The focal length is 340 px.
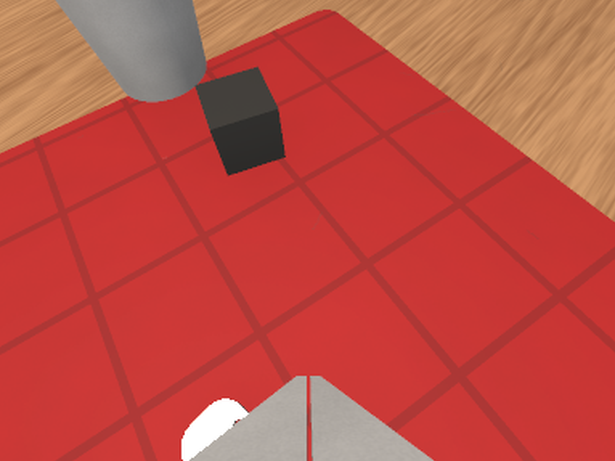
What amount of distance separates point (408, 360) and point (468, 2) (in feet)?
0.70

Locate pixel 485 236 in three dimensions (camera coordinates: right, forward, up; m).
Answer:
(0.068, 0.133, -0.003)

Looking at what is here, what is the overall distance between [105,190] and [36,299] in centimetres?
5.3

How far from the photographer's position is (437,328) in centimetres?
11.7

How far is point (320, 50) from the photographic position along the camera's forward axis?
0.19 m

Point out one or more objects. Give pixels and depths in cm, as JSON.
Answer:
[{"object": "cube", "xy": [243, 119], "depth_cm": 13.1}, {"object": "cup", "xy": [126, 4], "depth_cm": 13.5}]

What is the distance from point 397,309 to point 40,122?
0.658ft

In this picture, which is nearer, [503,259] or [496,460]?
[496,460]

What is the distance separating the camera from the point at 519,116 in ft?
0.54

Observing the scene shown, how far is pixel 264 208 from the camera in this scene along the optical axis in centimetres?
14.4

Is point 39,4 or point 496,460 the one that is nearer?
point 496,460

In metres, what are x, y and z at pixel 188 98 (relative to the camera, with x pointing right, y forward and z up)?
(-0.063, 0.179, 0.069)

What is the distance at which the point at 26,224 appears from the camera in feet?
0.47

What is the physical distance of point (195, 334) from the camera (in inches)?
4.67

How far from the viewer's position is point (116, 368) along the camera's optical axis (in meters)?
0.11

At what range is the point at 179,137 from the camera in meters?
0.17

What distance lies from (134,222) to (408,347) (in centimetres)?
12.0
